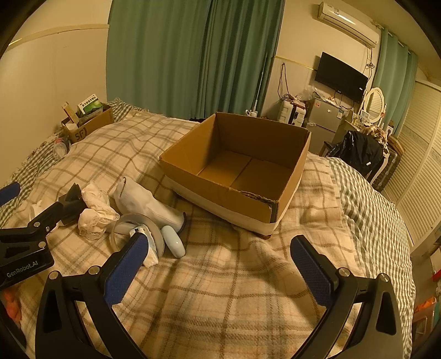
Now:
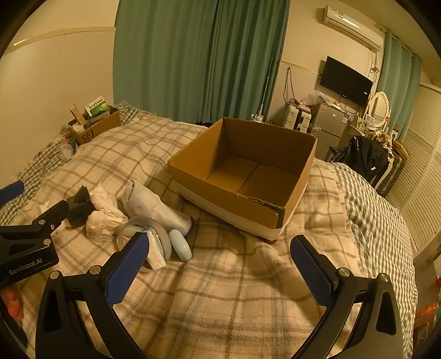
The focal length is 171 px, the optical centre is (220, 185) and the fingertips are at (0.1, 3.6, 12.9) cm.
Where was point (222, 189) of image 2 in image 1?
[213, 183]
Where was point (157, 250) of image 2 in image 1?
[149, 247]
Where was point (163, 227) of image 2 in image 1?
[156, 224]
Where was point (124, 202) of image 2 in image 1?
[116, 198]
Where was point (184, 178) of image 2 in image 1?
[176, 173]
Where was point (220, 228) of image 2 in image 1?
[213, 223]
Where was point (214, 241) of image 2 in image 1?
[207, 237]
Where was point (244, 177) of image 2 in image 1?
[238, 172]
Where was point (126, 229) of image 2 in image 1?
[118, 227]
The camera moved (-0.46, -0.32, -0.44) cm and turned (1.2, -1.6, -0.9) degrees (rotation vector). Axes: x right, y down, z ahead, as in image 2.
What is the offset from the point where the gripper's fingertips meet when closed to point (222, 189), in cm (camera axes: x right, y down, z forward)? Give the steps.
In image 1: (213, 183)
Lens distortion: small
With the camera's turn undone = (213, 183) rotated by (-1.2, 1.6, 0.9) degrees = (218, 187)
Parallax in x = 218 − 222 = -4 px, too small to triangulate
Depth ≈ 23.1 cm
Right of the camera = (x − centre x) × depth / focal length = (222 − 220) × 23.1 / 171 = 0.3 cm
Down from the camera = (y − centre y) × depth / focal length = (189 − 185) × 23.1 / 171 = 0.5 cm
From the fingertips = (right, down, depth) − fingertips = (0.3, 0.5, 23.1) − (0.1, 3.6, 12.9) = (0.2, -3.1, 10.2) cm
Between the fingers? no
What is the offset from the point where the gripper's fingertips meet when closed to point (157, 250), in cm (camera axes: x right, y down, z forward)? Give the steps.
In image 1: (149, 247)
Lens distortion: too large to triangulate
Depth ≈ 19.6 cm
Right of the camera ≈ -8.0 cm
Down from the camera ≈ 8.3 cm
From the fingertips = (right, down, depth) − fingertips = (-8.0, 8.3, 19.6) − (0.1, 3.6, 12.9) = (-8.1, 4.7, 6.7) cm
Between the fingers? no
